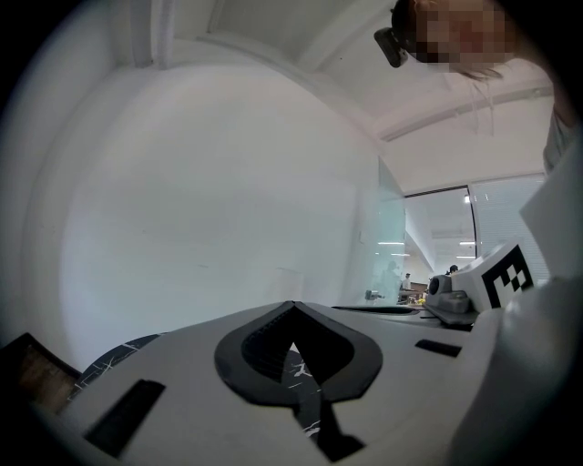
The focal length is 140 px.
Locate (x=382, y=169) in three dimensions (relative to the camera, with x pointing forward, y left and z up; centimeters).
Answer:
(118.7, -92.9, 65.7)

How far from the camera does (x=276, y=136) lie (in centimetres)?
70.5

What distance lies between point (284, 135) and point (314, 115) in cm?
42.5

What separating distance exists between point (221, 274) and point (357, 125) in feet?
7.898

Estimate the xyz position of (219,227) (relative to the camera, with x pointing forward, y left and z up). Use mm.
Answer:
(555, 309, 24)

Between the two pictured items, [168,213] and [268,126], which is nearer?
[168,213]

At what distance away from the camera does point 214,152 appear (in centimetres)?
54.1

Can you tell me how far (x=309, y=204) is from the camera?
798 millimetres

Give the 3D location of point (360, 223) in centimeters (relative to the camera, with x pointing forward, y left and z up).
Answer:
(105.6, -56.3, 8.3)

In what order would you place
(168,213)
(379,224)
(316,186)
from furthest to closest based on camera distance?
1. (379,224)
2. (316,186)
3. (168,213)

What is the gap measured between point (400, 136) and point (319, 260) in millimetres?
2594

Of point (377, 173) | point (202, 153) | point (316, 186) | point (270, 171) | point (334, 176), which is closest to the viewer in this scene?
point (202, 153)

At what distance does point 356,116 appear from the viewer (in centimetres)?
149.6

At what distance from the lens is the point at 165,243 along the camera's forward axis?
438 mm

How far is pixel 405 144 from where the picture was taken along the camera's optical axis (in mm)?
1638

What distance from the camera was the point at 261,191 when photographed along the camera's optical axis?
0.656 meters

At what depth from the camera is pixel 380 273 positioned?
1099mm

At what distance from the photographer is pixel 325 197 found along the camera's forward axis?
86.9cm

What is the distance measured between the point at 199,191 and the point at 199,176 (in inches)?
2.84

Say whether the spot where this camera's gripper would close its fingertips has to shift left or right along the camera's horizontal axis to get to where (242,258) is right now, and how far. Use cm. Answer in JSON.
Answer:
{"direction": "left", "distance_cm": 22.9}

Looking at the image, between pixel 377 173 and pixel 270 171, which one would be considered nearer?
pixel 270 171

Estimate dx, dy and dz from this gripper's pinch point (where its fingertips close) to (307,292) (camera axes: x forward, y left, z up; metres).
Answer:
(0.661, -0.086, -0.296)

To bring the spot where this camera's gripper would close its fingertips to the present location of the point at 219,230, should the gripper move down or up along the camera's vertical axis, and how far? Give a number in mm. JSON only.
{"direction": "up", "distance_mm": 66}

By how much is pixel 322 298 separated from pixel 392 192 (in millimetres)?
1353

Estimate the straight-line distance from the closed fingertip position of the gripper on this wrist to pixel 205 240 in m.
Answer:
0.554

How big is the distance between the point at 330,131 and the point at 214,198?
102.5cm

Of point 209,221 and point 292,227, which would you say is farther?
point 292,227
